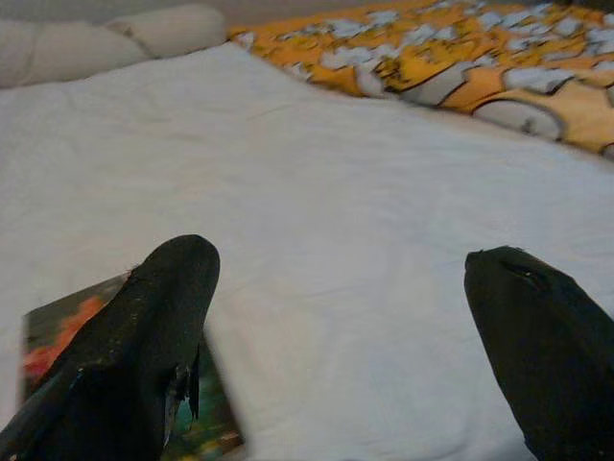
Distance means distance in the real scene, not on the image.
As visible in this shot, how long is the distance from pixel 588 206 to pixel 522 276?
47.9 cm

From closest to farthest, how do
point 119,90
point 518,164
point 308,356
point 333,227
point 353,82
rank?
point 308,356 < point 333,227 < point 518,164 < point 353,82 < point 119,90

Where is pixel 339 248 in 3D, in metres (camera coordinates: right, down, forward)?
(0.031, 0.017, 0.436)

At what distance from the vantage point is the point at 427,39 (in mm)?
1021

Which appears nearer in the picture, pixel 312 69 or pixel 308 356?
pixel 308 356

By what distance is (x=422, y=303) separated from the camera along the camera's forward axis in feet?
1.224

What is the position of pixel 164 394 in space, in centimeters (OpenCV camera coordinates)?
(-2.6, 2.8, 7.0)

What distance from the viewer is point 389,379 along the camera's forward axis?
12.71 inches

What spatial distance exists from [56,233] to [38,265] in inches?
2.33

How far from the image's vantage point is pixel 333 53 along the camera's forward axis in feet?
3.196

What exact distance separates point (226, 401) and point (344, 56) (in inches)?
34.15

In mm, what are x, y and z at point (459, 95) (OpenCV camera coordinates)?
(249, -231, 660)

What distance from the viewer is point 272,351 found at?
1.115 feet

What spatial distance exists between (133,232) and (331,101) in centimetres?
46.2

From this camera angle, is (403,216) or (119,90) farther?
(119,90)

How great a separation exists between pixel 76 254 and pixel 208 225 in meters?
0.152

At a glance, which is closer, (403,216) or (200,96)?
(403,216)

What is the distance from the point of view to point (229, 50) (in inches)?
42.58

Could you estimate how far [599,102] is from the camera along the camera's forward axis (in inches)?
21.50

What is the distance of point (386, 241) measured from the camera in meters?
0.441

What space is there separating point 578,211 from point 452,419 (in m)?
0.308

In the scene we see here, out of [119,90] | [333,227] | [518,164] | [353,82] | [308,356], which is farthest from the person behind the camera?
[119,90]

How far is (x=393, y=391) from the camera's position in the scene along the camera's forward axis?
318 mm
